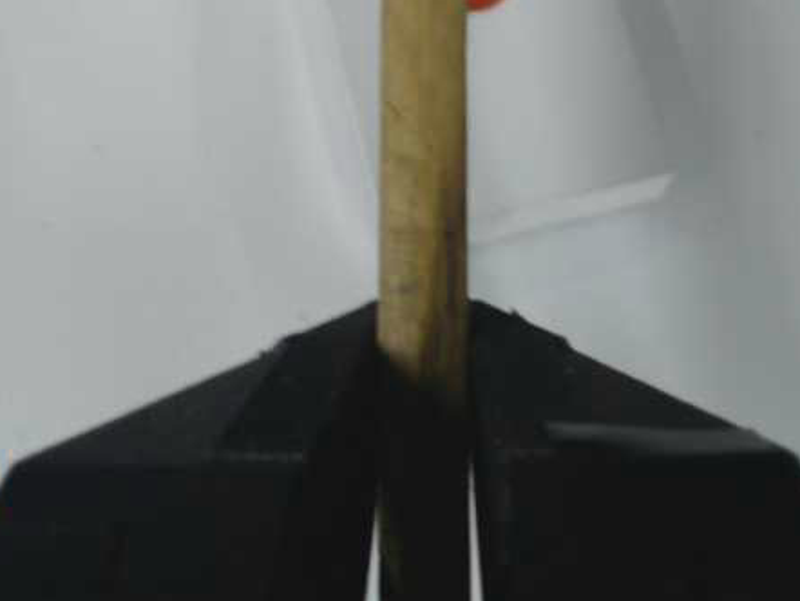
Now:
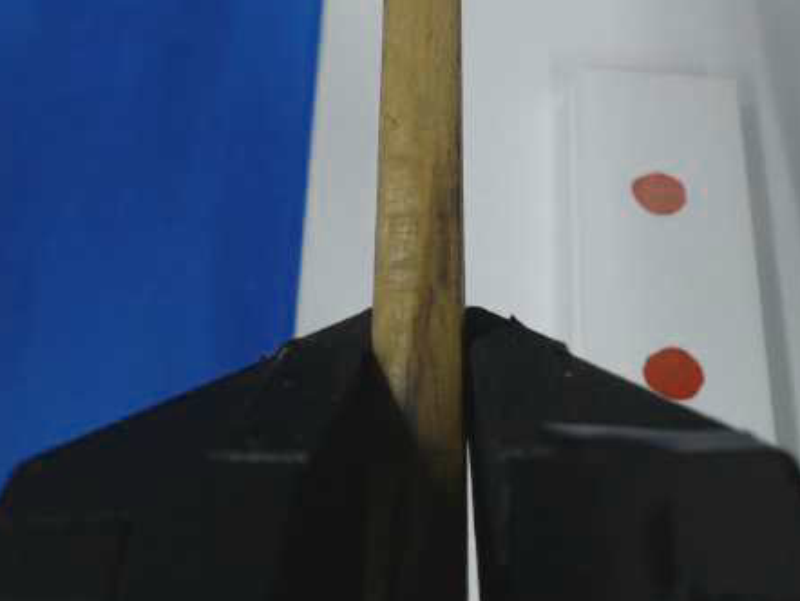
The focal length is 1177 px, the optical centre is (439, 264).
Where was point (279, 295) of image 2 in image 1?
out of view
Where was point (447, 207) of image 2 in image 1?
moved
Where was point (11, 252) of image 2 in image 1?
out of view
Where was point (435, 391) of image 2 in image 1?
moved
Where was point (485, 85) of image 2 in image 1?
out of view
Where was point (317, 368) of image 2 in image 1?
on the gripper
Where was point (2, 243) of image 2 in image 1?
out of view
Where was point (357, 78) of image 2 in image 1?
out of view
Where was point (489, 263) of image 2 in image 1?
out of view
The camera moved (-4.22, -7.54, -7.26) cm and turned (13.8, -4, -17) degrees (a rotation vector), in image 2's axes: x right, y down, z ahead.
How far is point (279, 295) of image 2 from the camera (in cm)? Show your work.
Match in image 1: out of view, so can't triangulate
Depth by eye ≈ 36.5 cm
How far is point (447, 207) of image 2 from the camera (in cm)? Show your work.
Match in image 1: it moved, so can't triangulate
Depth by eye ≈ 13.6 cm
